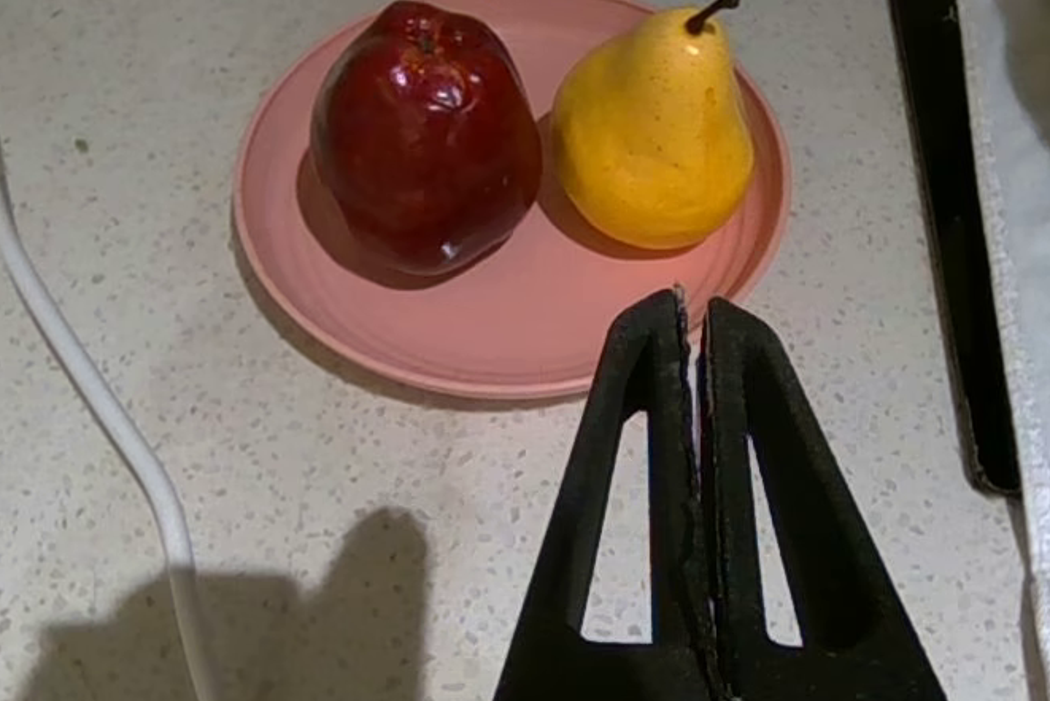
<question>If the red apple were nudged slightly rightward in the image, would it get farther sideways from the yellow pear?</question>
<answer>no</answer>
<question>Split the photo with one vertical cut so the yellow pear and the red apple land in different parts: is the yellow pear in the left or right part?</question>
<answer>right</answer>
